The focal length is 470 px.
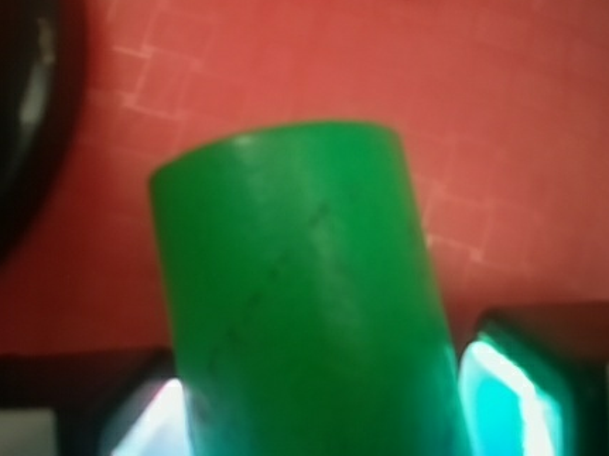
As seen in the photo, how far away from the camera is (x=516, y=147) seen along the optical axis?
78mm

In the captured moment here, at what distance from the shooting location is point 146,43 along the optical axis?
0.07m

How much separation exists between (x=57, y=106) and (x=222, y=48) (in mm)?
27

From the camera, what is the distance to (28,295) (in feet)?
0.23

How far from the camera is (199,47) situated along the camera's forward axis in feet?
0.25

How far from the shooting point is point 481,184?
77 mm

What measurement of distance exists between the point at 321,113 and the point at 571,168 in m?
0.04

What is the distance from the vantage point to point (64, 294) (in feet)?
0.24

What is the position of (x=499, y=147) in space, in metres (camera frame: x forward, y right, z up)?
(0.078, 0.033, 0.014)

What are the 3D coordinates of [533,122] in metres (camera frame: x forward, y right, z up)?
(0.078, 0.040, 0.018)

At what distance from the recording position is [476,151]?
0.08 metres

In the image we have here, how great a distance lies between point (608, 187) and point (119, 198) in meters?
0.08

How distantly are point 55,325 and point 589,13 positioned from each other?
0.11 meters

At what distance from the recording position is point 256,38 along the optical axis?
0.249 feet

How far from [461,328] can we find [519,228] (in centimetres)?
2.0

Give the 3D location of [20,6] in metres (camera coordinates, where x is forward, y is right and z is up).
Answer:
(0.061, -0.039, 0.030)

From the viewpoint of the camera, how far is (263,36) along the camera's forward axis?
0.08m

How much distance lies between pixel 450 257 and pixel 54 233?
0.06m
